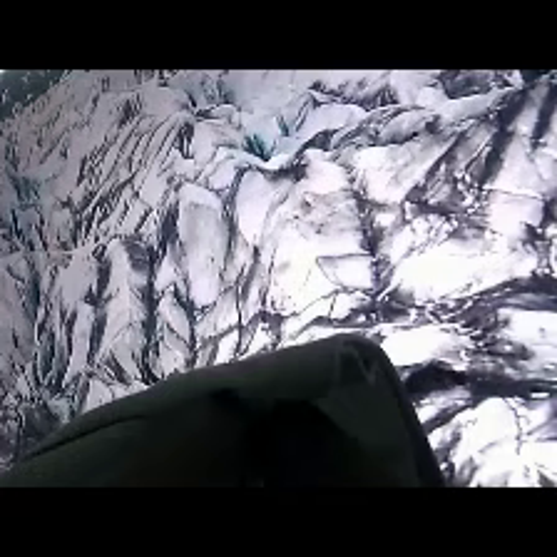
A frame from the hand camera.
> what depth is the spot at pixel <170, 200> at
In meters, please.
About 0.292 m.
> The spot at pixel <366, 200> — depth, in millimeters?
About 247 mm.
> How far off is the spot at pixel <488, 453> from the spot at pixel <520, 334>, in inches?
About 1.8 in.
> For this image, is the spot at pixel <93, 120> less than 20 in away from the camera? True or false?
True.
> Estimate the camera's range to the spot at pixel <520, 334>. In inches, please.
About 8.4 in.
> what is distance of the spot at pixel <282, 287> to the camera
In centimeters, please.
About 26.0 cm.
